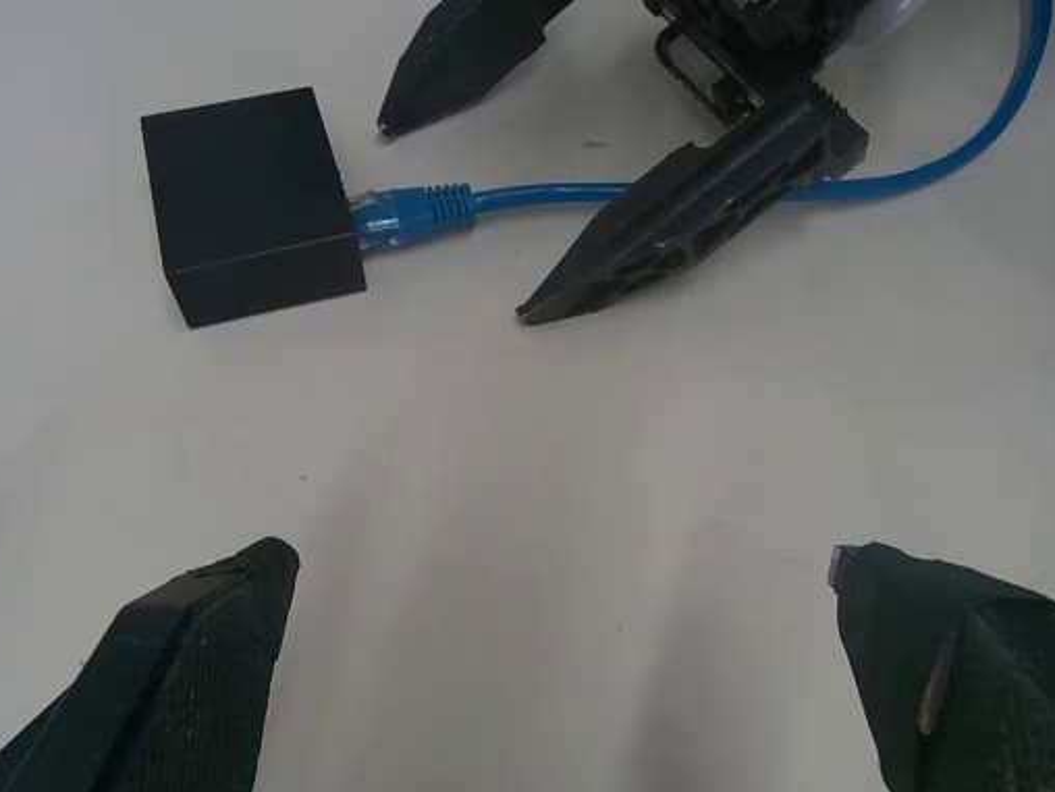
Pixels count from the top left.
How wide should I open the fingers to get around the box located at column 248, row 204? 0.044 meters.
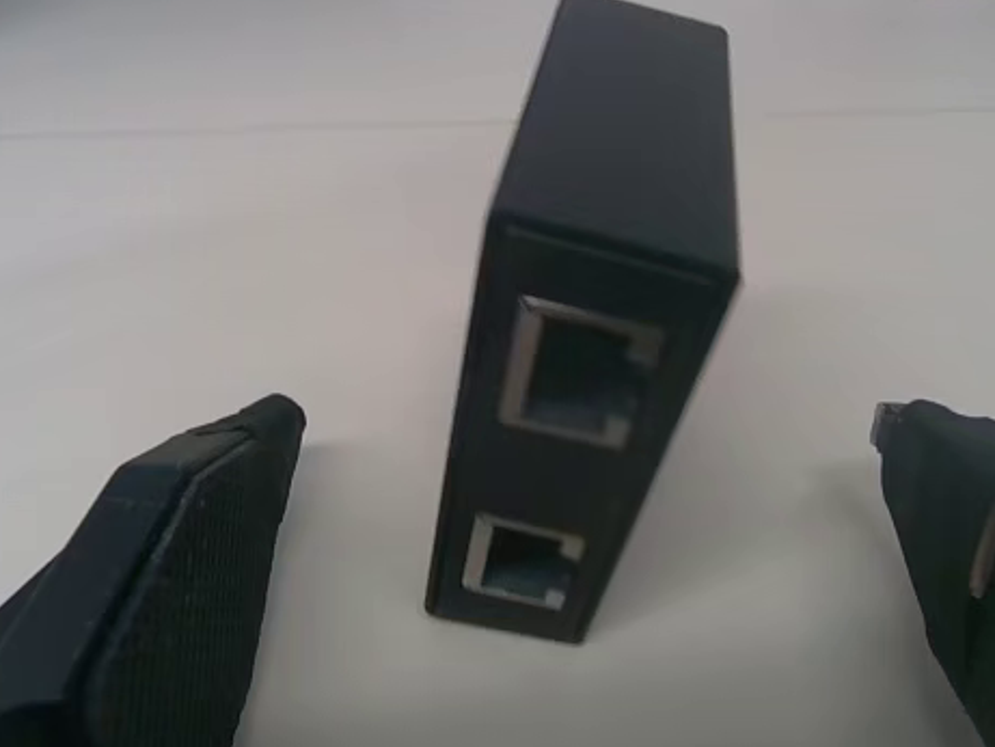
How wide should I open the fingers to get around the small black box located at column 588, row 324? 0.019 meters.
